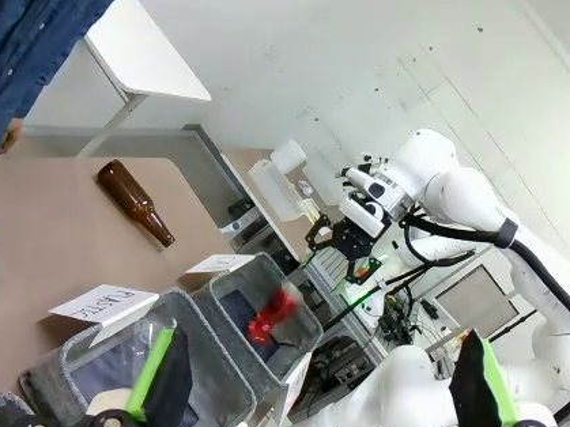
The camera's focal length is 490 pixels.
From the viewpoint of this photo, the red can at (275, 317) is 0.97m away.
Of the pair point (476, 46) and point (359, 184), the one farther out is point (476, 46).
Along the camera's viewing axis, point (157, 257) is 0.91m out.
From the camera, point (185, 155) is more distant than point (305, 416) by 1.28m.
